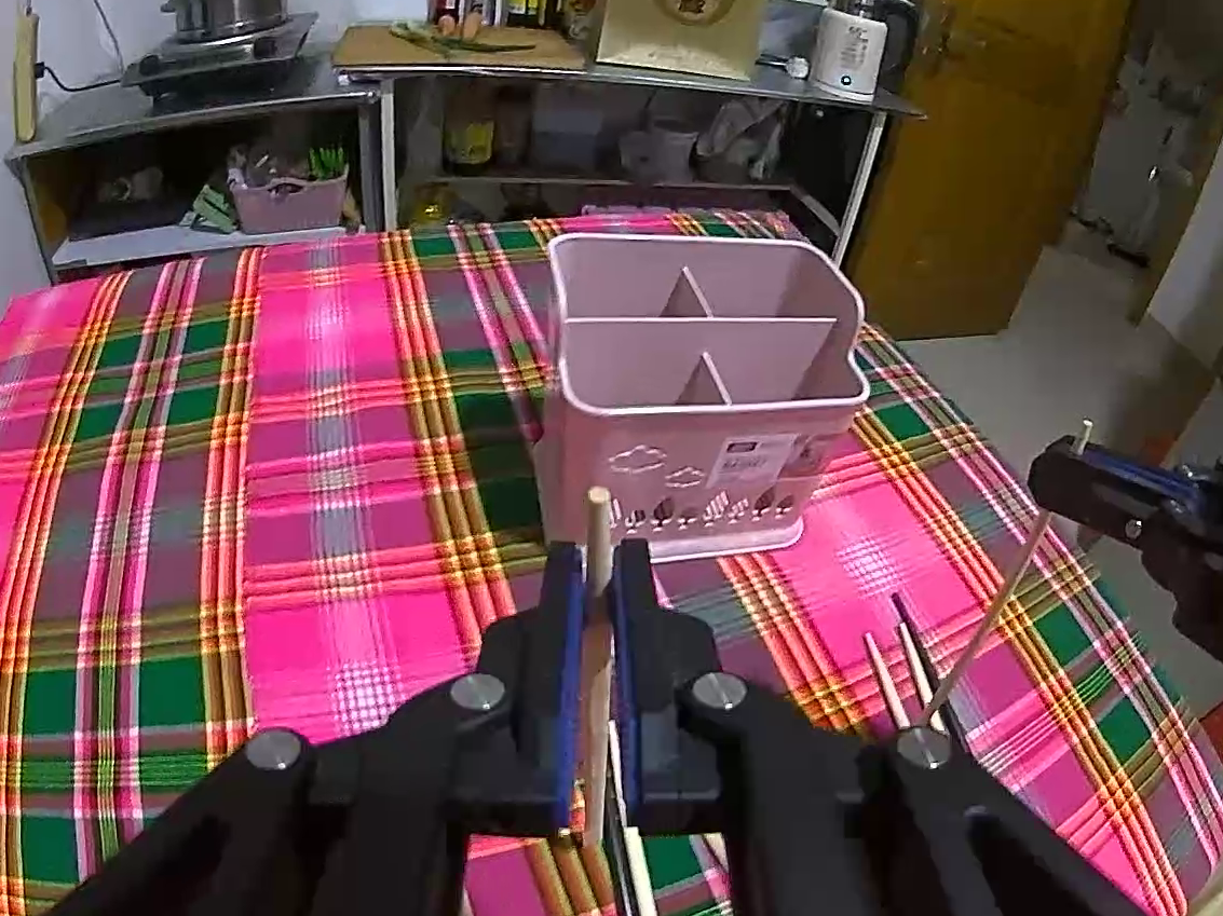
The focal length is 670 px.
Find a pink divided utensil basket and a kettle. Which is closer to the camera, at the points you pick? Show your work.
Pink divided utensil basket: pixel (707, 384), depth ≈ 30.9 cm
Kettle: pixel (851, 68), depth ≈ 115.1 cm
Comparison: 30.9 < 115.1
Answer: pink divided utensil basket
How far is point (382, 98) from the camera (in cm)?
102.0
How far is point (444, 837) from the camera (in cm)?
5.7
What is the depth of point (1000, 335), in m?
1.972
